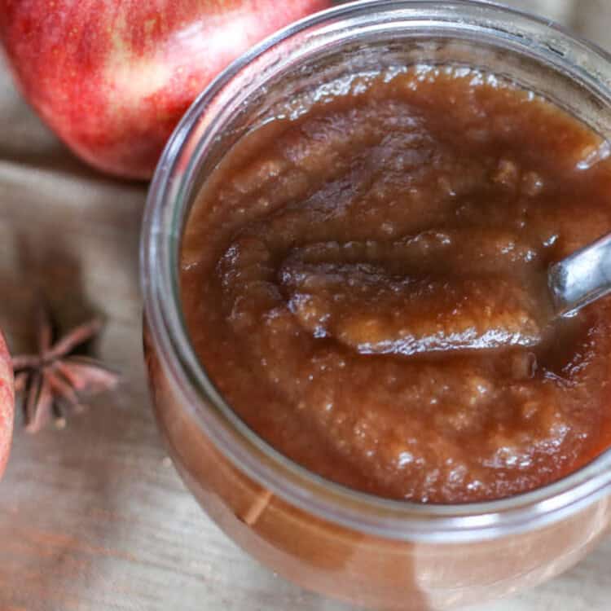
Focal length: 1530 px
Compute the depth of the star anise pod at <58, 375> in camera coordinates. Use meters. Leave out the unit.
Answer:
0.294
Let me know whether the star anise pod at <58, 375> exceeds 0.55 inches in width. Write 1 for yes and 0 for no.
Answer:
1
